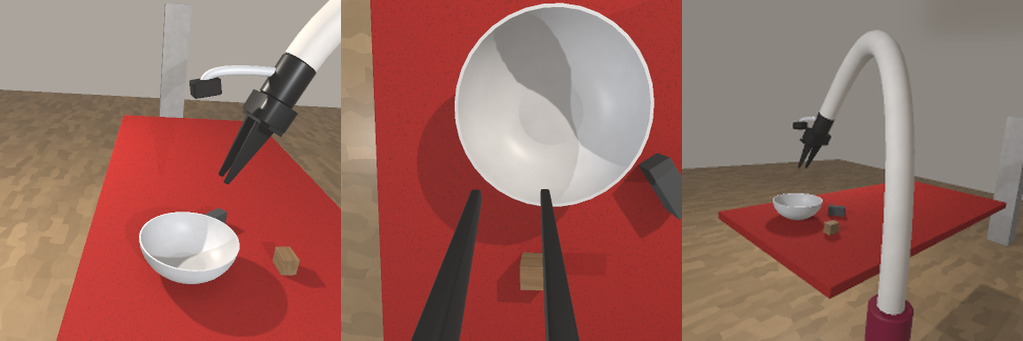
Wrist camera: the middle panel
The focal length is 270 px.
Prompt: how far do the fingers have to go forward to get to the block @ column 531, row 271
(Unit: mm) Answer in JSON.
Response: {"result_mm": 77}

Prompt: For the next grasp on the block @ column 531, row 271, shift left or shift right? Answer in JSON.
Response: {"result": "right"}

